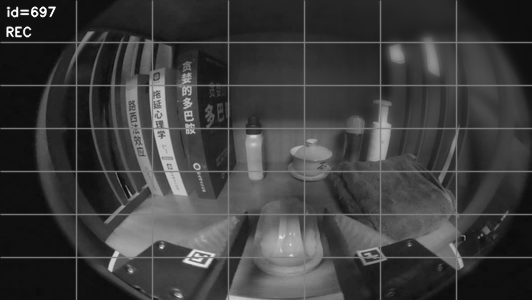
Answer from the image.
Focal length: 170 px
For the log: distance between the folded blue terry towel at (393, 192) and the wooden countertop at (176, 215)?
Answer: 319 millimeters
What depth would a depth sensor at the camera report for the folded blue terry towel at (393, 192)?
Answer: 169 millimeters
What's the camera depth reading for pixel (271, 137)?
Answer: 386 millimeters
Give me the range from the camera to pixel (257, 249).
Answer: 141 millimeters
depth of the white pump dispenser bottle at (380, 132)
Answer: 284 millimeters
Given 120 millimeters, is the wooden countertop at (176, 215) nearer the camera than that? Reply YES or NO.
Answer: NO
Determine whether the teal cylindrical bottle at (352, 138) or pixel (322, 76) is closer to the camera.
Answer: the teal cylindrical bottle at (352, 138)
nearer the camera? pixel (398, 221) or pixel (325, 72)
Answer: pixel (398, 221)
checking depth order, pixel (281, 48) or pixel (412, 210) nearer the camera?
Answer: pixel (412, 210)
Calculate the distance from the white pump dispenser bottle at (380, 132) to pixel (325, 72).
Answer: 194 millimeters
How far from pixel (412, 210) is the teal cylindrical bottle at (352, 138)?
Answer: 188 millimeters
